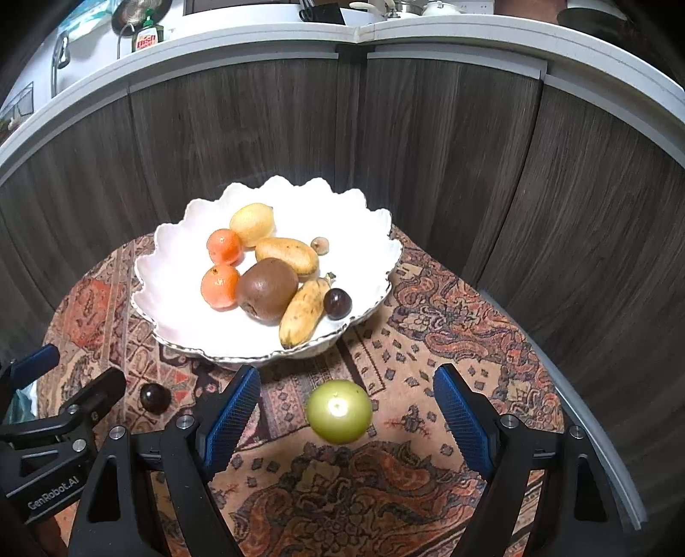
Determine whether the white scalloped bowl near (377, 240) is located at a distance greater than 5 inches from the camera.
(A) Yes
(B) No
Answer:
A
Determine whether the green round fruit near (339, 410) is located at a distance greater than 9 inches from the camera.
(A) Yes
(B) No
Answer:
B
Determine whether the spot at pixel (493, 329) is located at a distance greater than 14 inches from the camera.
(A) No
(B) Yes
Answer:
A
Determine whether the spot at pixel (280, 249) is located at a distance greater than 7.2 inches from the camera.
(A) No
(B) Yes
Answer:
B
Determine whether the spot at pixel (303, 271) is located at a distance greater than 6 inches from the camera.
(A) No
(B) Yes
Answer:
B
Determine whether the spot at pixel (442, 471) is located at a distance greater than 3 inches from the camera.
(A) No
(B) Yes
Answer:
B
